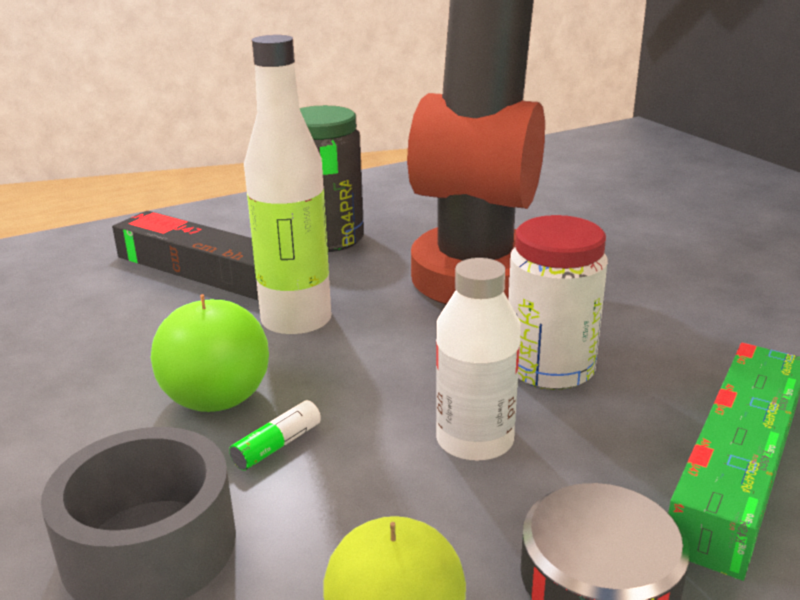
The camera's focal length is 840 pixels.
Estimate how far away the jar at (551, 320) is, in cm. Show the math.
Physical span: about 12.5 cm
Opposite edges: (544, 388), (564, 215)
Apparent span = sqrt((564 - 544)^2 + (388 - 215)^2) = 174 px
Depth = focal length * physical span / apparent span = 840 * 12.5 / 174 = 60.3 cm
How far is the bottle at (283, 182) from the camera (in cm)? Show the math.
Physical span: about 23.4 cm
Opposite edges: (273, 35), (295, 333)
Apparent span = sqrt((295 - 273)^2 + (333 - 35)^2) = 299 px
Depth = focal length * physical span / apparent span = 840 * 23.4 / 299 = 65.7 cm
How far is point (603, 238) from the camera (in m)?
0.58
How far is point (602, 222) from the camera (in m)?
0.89
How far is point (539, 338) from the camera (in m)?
0.59
